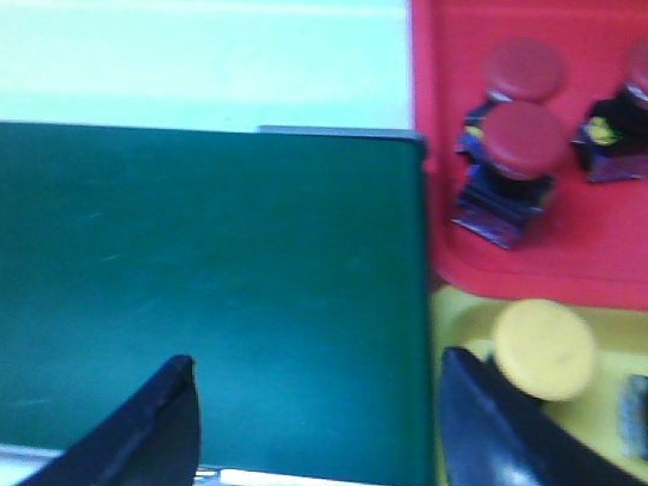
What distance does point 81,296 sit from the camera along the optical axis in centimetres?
24.1

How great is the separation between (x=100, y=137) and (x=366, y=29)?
20.6 centimetres

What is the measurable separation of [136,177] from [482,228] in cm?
17.8

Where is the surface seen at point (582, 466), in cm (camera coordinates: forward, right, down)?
(7.5, 3.2, 2.8)

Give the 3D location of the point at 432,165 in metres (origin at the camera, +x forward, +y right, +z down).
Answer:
(0.311, 0.057, -0.041)

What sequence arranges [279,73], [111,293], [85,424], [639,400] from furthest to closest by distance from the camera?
[279,73] > [639,400] > [111,293] > [85,424]

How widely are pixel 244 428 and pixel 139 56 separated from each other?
0.906 ft

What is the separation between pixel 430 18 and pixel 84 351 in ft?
0.904

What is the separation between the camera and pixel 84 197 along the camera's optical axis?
0.261 meters

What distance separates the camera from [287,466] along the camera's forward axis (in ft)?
0.698

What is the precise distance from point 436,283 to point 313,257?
7.3 cm

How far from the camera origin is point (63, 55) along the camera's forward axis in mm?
393

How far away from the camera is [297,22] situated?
1.321ft

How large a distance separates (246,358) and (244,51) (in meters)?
0.239

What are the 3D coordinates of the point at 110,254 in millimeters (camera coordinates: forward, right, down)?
(249, -91, 5)

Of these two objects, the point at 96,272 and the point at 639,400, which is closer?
the point at 96,272

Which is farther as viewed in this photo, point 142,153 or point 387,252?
point 142,153

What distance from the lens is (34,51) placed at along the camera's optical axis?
0.395 meters

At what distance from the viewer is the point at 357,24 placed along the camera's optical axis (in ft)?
1.316

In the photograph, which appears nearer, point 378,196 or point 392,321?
point 392,321

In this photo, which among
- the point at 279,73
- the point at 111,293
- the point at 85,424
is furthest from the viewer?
the point at 279,73

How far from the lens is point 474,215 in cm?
31.1

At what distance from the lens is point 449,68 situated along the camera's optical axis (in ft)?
1.243
